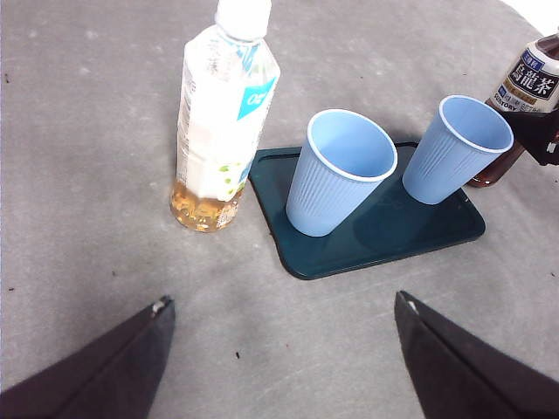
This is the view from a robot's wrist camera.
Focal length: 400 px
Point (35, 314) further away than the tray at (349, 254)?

Nope

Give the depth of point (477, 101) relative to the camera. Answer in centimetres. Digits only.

43

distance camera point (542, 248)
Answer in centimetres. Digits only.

49

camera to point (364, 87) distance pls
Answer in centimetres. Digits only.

59

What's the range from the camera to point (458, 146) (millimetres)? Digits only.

395

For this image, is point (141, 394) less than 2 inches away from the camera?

Nope

